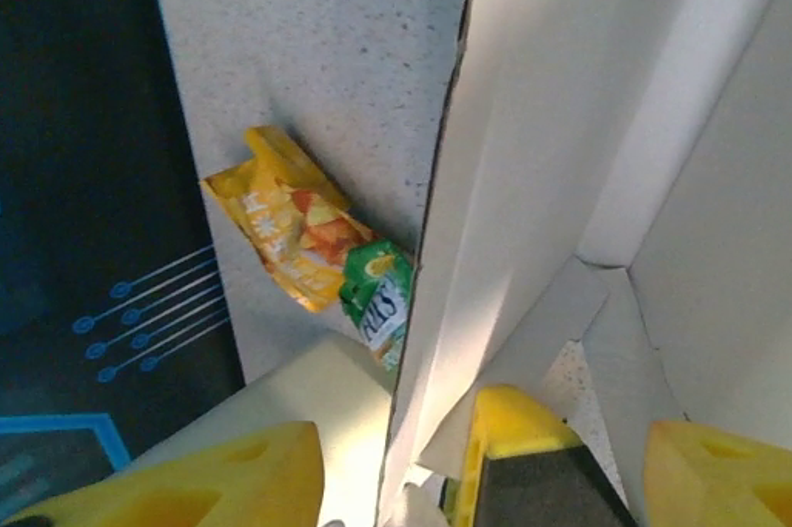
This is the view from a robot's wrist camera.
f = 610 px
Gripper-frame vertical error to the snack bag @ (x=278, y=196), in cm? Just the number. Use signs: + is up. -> -8.4
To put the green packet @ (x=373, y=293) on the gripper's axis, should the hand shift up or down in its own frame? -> down
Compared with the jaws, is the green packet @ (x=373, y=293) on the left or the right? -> left
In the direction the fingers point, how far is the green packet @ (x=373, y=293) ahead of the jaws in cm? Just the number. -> 26.3
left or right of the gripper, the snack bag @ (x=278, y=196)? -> left
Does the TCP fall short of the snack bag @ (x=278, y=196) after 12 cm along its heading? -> Yes.
